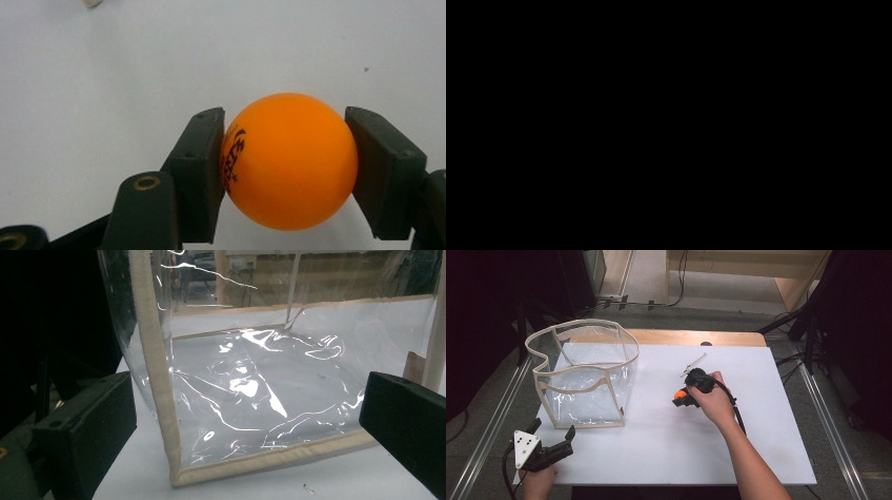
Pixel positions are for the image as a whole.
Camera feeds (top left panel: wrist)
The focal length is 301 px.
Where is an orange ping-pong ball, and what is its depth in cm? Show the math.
Pixel: (289, 172)
Opposite edges: (221, 161), (358, 161)
Apparent size = 358 - 221 = 137 px
True size: about 4.1 cm
Distance = focal length * true size / apparent size = 301 * 4.1 / 137 = 9.0 cm
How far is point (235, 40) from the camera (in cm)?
17.6
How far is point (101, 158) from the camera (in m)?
0.174
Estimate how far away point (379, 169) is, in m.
0.081
